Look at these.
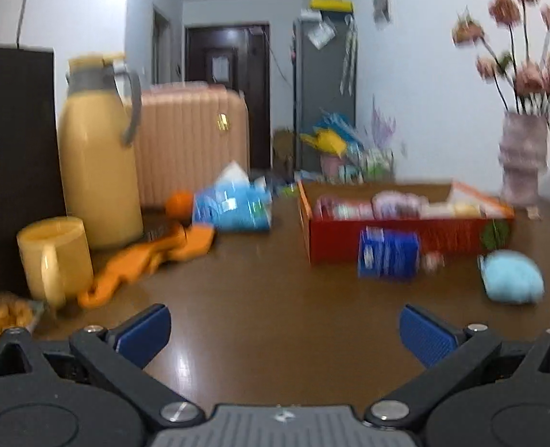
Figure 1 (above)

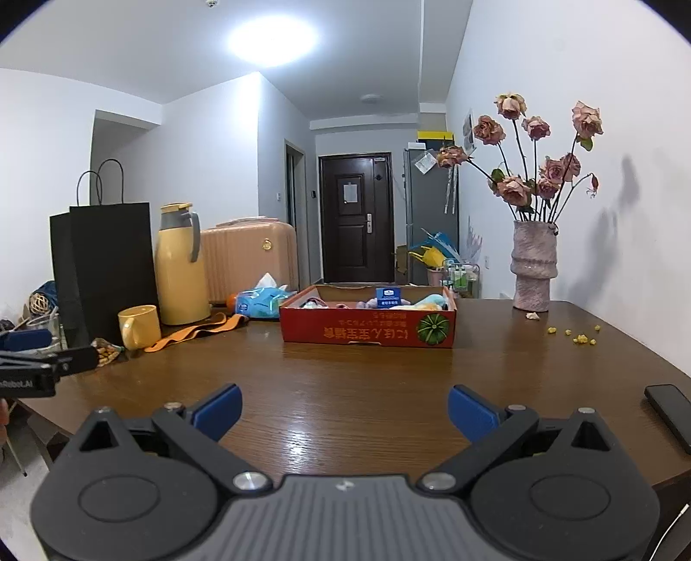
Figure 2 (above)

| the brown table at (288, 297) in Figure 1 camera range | 16.2 inches |
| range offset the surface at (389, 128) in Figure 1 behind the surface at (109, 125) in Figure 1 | 72.3 inches |
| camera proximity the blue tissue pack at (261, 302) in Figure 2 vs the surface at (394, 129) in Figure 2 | the blue tissue pack at (261, 302) in Figure 2 |
